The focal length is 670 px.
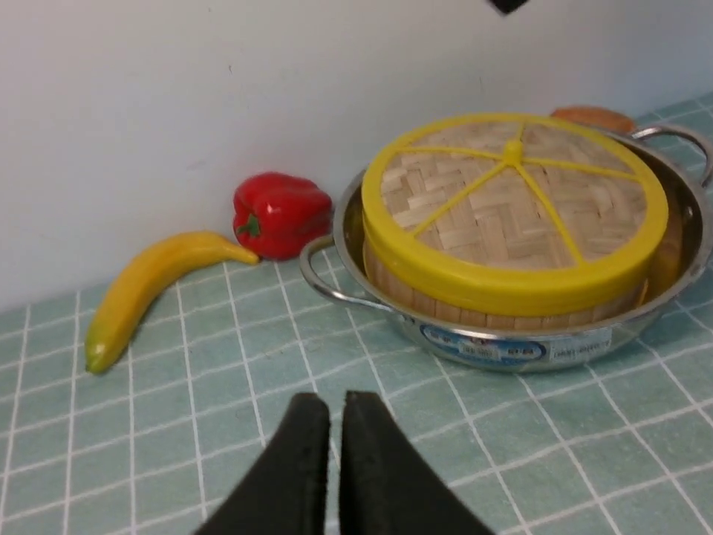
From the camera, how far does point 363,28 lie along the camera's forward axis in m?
0.585

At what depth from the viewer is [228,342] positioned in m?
0.562

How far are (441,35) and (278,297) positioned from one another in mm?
277

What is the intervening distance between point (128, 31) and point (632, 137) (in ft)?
1.409

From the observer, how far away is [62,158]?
0.570m

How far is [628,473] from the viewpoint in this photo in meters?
0.427

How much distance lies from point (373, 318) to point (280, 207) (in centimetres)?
13.3

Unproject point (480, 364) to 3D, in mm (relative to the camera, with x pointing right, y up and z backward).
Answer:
(87, -68, -477)

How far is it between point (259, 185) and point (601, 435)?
0.352m

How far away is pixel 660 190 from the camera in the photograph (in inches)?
19.90

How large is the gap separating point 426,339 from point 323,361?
9.6 centimetres

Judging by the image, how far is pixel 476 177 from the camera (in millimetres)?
502

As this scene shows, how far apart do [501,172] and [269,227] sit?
0.703ft

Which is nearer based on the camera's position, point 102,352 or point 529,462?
point 529,462

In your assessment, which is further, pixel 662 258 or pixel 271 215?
pixel 271 215

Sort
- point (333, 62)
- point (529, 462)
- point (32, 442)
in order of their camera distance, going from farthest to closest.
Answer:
1. point (333, 62)
2. point (32, 442)
3. point (529, 462)

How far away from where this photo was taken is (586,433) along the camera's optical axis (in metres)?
0.452

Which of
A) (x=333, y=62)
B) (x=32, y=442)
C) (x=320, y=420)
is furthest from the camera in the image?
(x=333, y=62)

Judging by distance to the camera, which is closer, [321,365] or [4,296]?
[321,365]

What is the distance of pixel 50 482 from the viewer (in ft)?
1.558

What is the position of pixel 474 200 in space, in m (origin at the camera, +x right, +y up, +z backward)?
(0.084, 0.048, -0.485)

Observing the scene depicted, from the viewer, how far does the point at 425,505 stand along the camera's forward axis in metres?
0.079

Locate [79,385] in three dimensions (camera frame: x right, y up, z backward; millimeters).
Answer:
(-231, -98, -547)
